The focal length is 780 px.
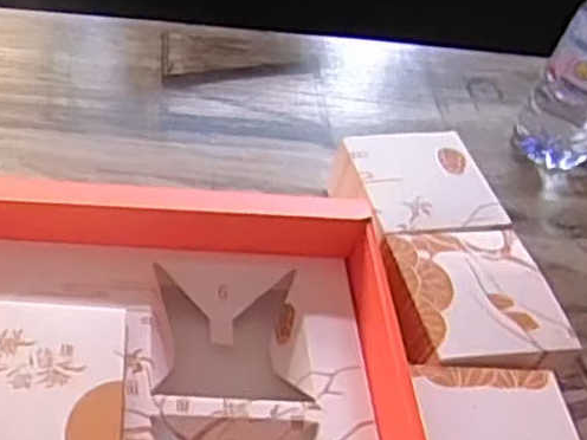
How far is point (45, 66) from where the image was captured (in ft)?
2.01

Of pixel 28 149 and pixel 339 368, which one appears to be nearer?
pixel 339 368

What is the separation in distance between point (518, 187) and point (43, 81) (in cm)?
38.2

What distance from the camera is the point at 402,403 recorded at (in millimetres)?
405

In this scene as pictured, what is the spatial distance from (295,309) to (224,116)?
0.668 ft

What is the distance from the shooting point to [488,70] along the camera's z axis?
0.73 meters

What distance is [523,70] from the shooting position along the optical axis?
2.401 feet

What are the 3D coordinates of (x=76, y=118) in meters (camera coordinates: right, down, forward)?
(-0.166, -0.077, 0.578)

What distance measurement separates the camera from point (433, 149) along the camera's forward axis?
0.56m

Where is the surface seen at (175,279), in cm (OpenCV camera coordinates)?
(-7.2, 3.6, 47.1)

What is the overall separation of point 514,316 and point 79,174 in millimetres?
292

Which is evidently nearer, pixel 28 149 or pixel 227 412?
pixel 227 412

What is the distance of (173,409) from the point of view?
407mm

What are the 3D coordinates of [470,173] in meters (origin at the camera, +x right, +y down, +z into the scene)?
(0.115, -0.033, 0.551)

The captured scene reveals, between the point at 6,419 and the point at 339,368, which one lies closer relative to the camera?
the point at 6,419

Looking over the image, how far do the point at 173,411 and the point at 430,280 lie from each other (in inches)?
6.61

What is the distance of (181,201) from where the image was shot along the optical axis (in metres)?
0.50

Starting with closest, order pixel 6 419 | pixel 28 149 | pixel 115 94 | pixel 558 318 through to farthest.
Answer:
pixel 6 419, pixel 558 318, pixel 28 149, pixel 115 94

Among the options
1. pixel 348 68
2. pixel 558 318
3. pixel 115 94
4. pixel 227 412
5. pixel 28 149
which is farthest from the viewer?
pixel 348 68

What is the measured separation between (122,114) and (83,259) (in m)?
0.17

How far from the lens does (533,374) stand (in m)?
0.46

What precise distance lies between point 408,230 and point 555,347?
10.1 centimetres

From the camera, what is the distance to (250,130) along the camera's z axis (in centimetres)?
61.3
